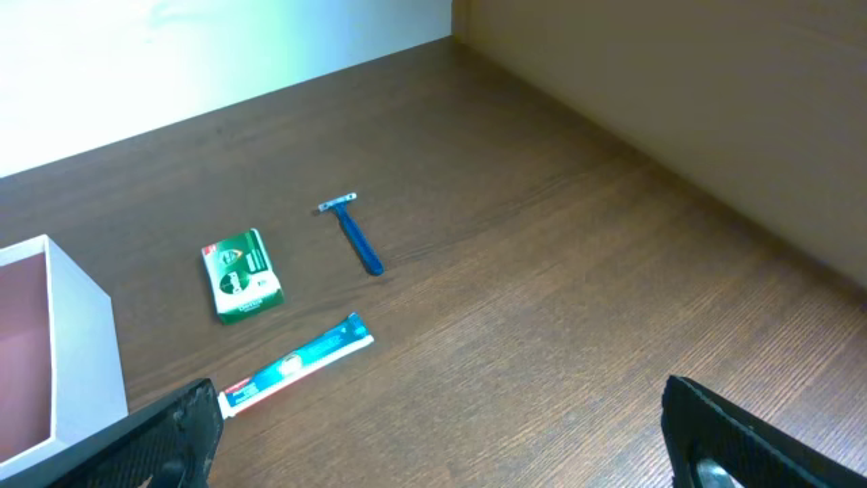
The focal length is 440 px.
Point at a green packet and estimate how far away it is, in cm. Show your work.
Pixel: (245, 283)
Edges: (212, 287), (271, 264)
Apparent size = √((271 - 212)² + (287 - 264)²) = 63 px
Actual size ≈ 5.6 cm
Distance = focal length × actual size / apparent size = 440 × 5.6 / 63 = 39.1 cm
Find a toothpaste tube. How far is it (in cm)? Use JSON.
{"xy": [347, 338], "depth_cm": 38.4}
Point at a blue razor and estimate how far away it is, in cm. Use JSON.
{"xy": [335, 204], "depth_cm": 50.0}
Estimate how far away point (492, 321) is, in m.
0.403
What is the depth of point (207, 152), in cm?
58.3
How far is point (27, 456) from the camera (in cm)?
24.6
